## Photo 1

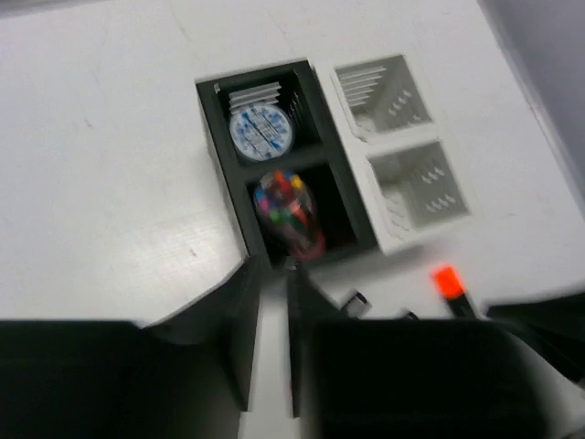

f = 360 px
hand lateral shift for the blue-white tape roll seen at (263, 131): 18 millimetres to the left
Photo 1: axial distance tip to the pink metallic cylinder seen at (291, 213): 99 millimetres
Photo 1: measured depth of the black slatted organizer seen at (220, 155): 302 millimetres
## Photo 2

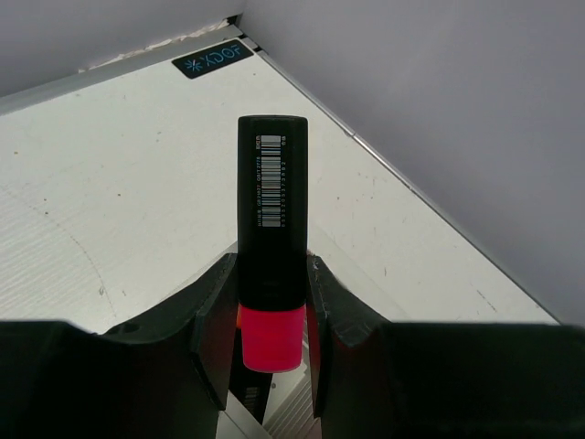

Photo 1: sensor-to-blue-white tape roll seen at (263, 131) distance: 349 millimetres
